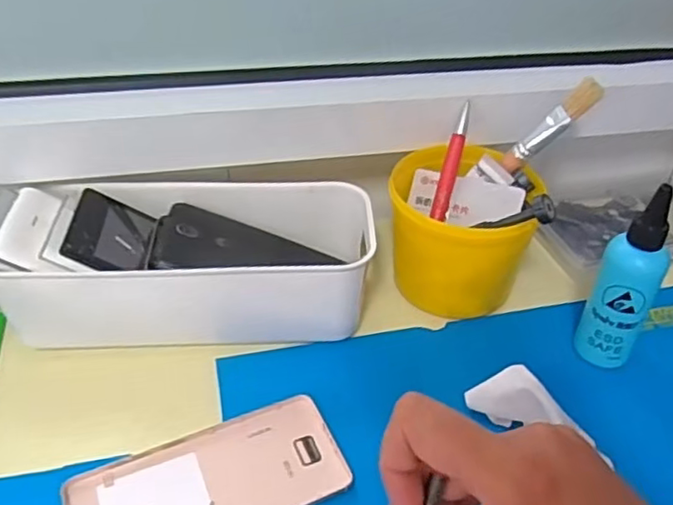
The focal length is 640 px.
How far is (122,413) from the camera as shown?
16.10 inches

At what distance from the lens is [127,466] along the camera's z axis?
0.37 m

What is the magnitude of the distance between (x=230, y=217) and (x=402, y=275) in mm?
134

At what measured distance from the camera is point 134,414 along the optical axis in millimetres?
408

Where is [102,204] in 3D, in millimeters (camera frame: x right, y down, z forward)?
(-160, -33, 446)

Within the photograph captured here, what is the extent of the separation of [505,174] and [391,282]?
11.9 centimetres

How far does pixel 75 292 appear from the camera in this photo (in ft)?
1.37

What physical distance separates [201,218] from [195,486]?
0.18 meters

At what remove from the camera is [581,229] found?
1.772 feet

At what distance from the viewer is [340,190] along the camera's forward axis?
462 mm

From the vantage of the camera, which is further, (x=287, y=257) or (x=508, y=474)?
(x=287, y=257)

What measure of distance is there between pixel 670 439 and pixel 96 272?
38.8cm

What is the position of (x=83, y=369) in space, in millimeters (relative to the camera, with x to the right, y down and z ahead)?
(-167, 78, 433)

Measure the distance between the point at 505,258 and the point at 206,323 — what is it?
0.684 feet

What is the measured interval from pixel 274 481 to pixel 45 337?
184mm

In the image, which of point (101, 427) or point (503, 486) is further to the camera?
point (101, 427)

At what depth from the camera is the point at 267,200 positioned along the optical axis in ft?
1.54

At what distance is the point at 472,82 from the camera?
70.5 centimetres

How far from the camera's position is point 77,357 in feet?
1.45

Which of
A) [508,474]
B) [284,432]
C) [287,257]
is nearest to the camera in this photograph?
[508,474]

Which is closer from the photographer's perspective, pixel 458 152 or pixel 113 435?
pixel 113 435

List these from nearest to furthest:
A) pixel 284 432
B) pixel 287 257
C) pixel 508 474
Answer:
pixel 508 474 < pixel 284 432 < pixel 287 257

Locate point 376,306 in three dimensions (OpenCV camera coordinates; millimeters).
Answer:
(31, 40, 478)
